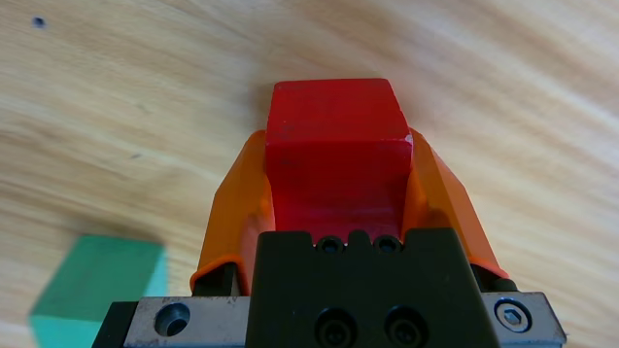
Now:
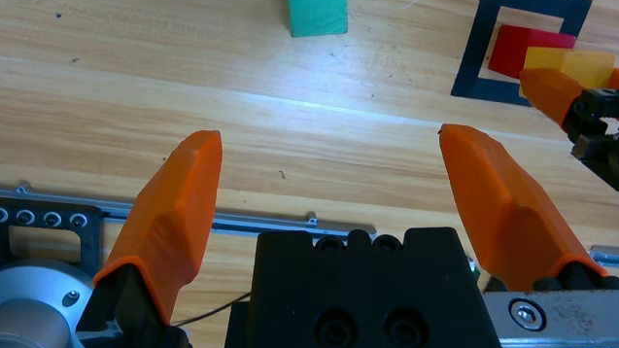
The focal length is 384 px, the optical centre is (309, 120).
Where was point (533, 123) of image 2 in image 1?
out of view
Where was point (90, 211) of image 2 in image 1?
out of view
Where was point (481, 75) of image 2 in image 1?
out of view
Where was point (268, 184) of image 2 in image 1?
out of view
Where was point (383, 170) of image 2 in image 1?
out of view
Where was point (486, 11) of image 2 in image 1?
hidden
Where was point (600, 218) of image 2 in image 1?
out of view
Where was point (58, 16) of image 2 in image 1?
out of view
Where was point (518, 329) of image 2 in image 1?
on the gripper
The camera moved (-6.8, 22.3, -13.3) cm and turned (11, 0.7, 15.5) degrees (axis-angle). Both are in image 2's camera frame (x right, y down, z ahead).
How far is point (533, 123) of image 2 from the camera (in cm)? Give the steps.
In image 1: out of view, so can't triangulate
Estimated depth ≈ 36.2 cm
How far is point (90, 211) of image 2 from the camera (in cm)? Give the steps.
In image 1: out of view, so can't triangulate
Estimated depth ≈ 31.7 cm
